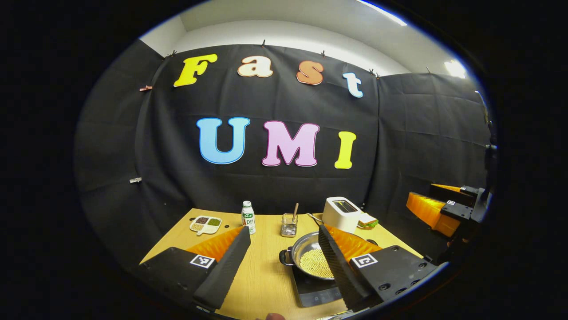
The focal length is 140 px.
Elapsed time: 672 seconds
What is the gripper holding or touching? Nothing that can be seen
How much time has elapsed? 672 seconds have elapsed.
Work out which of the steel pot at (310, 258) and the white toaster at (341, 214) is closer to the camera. the steel pot
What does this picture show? A fisheye view of a wooden table with a pan, a bottle and other kitchen items, in front of a black curtain with colourful letters, with gripper fingers in the foreground.
